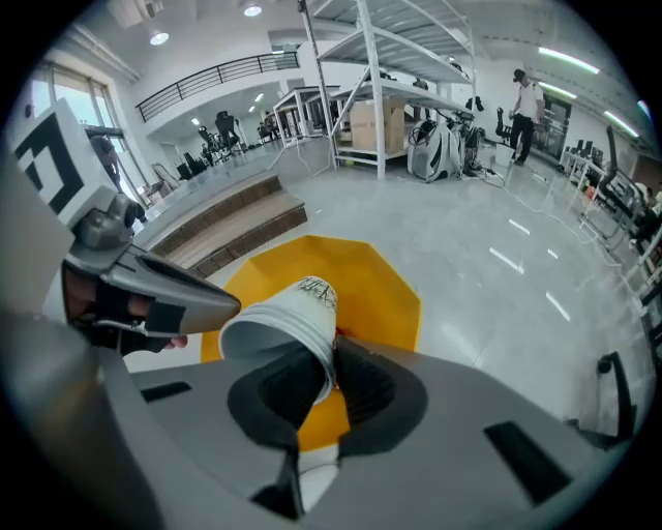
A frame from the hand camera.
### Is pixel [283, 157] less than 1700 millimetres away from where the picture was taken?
Yes

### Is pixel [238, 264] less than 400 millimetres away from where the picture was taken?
No

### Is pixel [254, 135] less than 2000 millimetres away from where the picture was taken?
No

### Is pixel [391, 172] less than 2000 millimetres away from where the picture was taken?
Yes

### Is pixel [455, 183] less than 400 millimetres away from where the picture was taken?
No

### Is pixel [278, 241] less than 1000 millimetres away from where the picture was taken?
Yes

